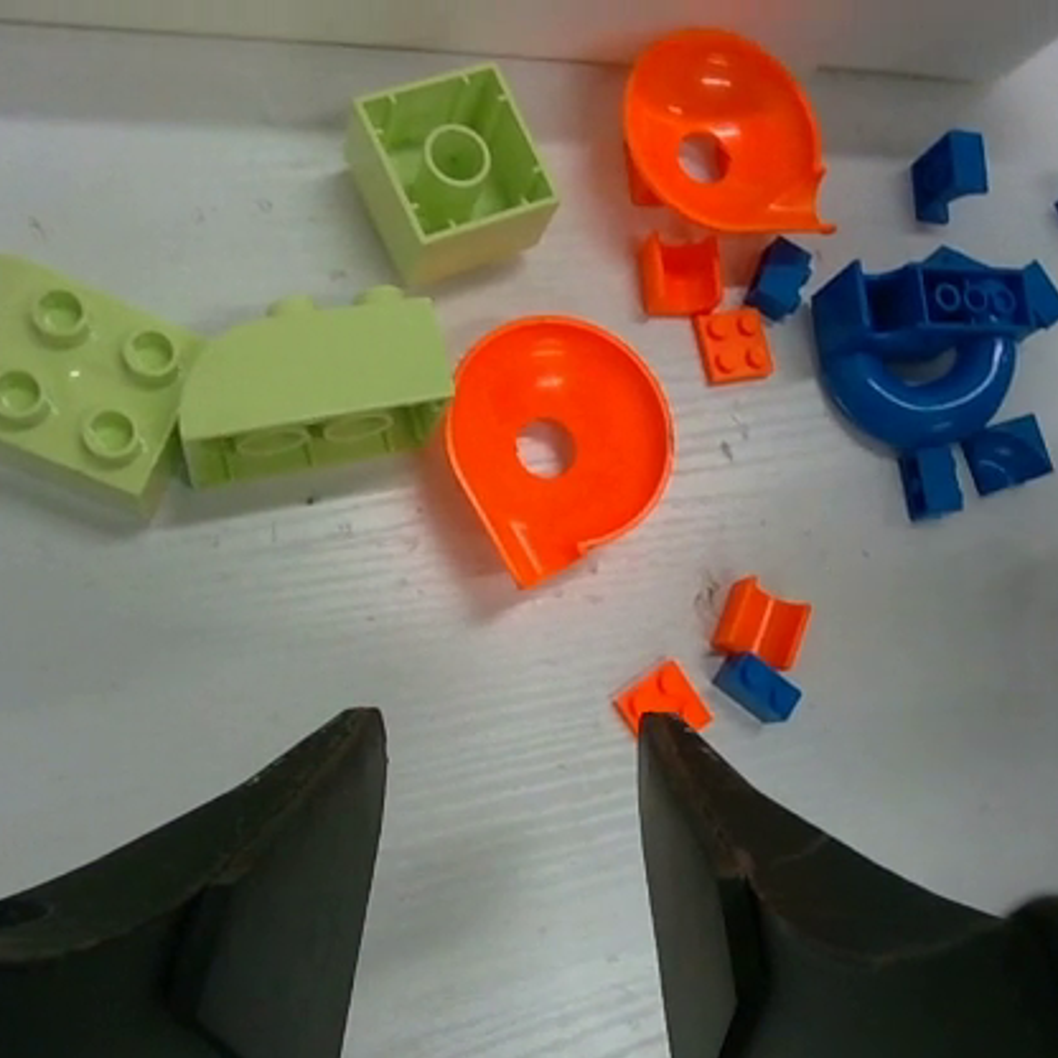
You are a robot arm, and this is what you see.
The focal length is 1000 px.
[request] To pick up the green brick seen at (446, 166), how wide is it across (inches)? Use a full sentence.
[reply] For the green brick seen at (446, 166), the width is 1.4 inches.
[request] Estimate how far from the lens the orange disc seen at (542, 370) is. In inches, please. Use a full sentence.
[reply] Measured from the camera, the orange disc seen at (542, 370) is 8.0 inches away.
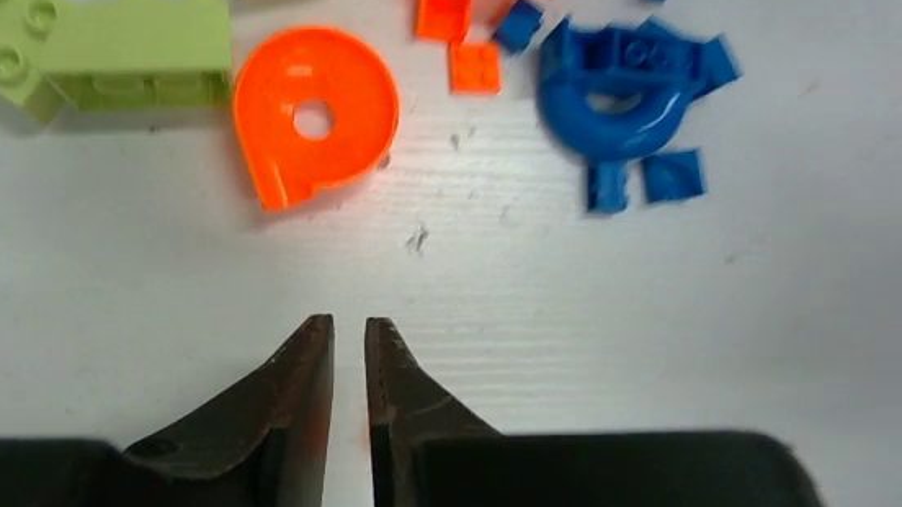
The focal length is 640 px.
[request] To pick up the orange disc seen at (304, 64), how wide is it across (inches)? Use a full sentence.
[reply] For the orange disc seen at (304, 64), the width is 1.8 inches.
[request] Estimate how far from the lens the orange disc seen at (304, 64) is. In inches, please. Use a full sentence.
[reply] Measured from the camera, the orange disc seen at (304, 64) is 7.3 inches away.
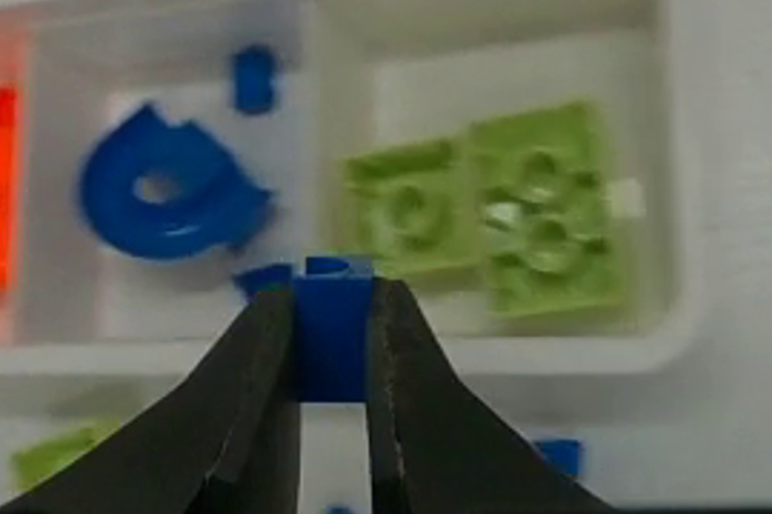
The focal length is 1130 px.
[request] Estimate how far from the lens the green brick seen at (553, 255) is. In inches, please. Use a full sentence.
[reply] Measured from the camera, the green brick seen at (553, 255) is 10.2 inches away.
